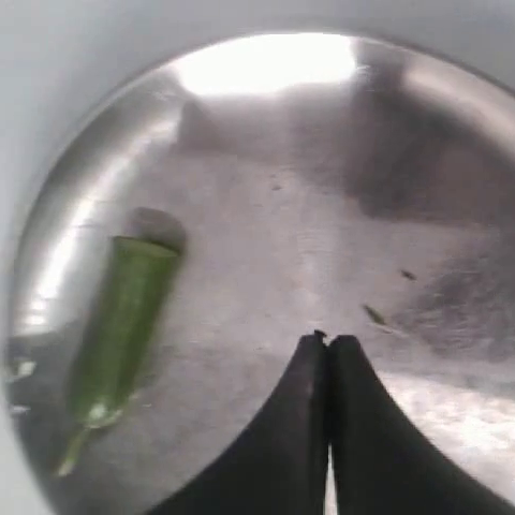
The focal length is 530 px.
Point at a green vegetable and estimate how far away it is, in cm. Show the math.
Location: (143, 267)
Edges: (89, 434), (148, 241)
Size in pixels = √((148 - 89)² + (434 - 241)²) = 202 px
Physical size ≈ 8.9 cm
Depth = focal length · physical size / size in pixels = 530 · 8.9 / 202 = 23.4 cm
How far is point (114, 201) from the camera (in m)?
0.226
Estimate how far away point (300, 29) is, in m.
0.208
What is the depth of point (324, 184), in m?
0.217
